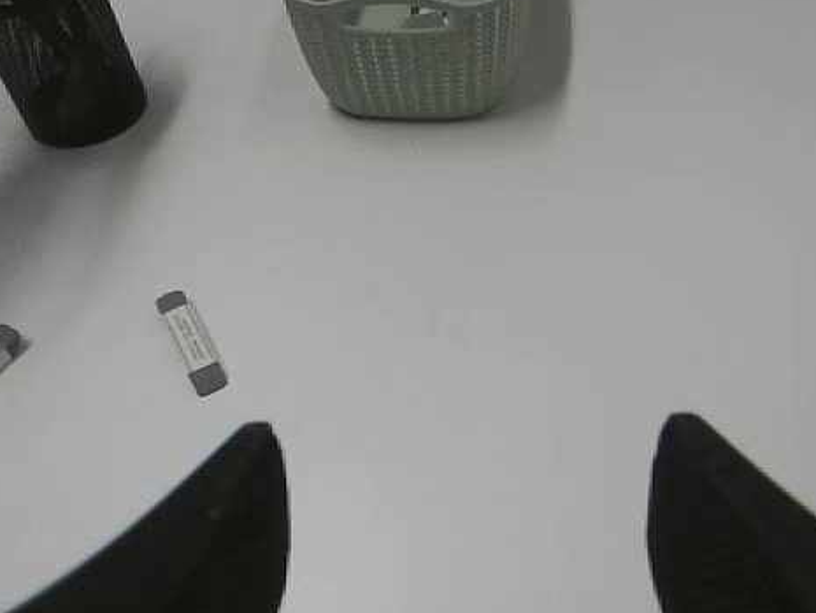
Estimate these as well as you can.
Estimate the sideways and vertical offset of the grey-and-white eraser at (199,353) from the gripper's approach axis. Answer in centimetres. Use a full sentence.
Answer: The gripper should go 13.1 centimeters to the left and 12.6 centimeters down.
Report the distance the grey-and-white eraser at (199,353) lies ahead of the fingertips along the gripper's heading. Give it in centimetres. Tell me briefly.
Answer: I'd say 28.4 centimeters.
